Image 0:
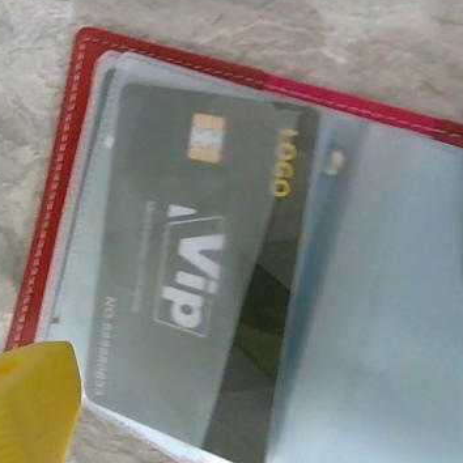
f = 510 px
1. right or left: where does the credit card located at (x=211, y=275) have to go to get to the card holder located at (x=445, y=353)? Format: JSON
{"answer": "right"}
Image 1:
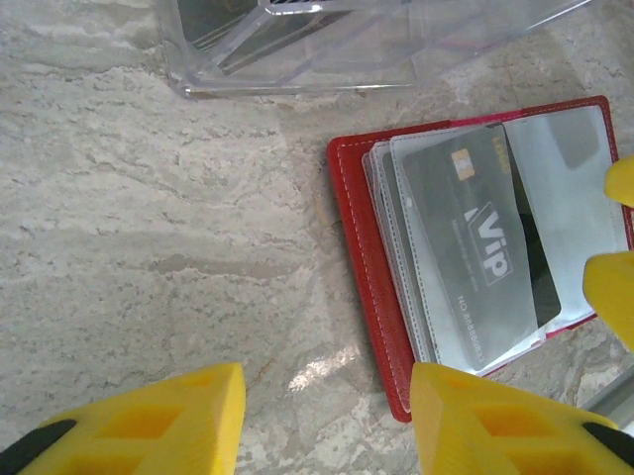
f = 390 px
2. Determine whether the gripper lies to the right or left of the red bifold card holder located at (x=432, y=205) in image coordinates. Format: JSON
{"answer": "left"}
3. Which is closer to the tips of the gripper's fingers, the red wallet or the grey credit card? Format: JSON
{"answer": "red wallet"}
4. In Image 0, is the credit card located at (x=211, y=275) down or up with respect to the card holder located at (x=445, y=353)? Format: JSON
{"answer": "up"}
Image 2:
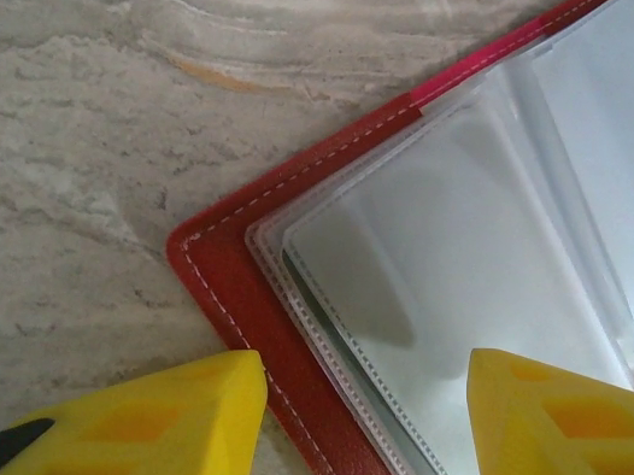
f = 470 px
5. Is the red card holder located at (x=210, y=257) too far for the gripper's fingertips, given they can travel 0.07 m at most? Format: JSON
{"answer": false}
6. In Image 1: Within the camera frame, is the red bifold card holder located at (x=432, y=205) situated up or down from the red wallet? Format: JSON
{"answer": "up"}
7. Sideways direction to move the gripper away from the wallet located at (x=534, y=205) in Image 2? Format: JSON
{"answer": "left"}
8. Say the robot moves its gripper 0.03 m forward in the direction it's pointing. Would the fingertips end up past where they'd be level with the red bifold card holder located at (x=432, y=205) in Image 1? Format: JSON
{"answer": false}
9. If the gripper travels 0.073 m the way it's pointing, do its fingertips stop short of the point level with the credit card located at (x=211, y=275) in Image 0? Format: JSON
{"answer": false}
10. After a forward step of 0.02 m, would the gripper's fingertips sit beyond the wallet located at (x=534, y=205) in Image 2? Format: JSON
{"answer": false}
